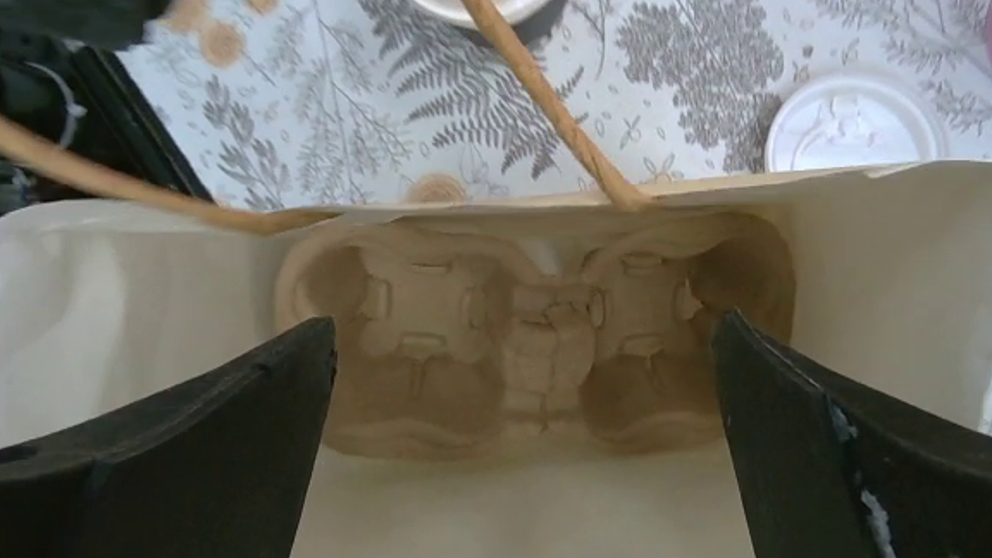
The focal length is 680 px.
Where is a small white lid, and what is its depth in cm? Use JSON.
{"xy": [848, 119], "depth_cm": 36.8}
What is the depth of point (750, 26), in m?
0.386
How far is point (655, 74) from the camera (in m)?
0.392
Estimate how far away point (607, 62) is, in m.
0.396
